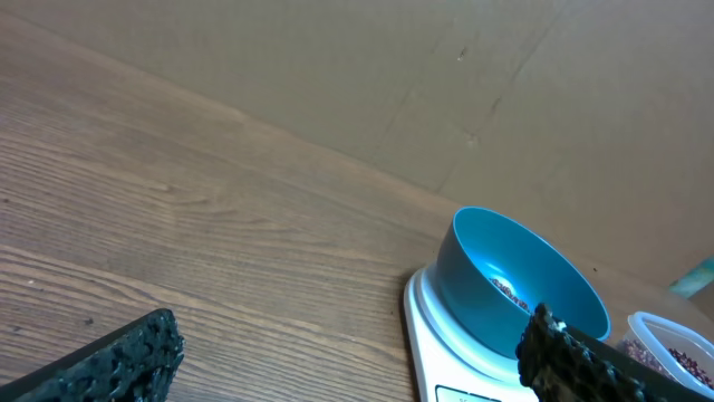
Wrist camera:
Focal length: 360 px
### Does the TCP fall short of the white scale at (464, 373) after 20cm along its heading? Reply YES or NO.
NO.

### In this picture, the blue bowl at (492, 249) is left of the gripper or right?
Right.

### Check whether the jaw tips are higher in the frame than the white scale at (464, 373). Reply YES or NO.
YES.

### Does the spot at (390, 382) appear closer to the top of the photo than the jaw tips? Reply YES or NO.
NO.

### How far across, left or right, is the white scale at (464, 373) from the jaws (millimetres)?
Right: 92mm.

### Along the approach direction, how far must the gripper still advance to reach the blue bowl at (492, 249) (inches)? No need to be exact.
Around 11in.

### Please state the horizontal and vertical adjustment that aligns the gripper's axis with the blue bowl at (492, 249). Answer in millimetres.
Right: 158mm, then down: 167mm.

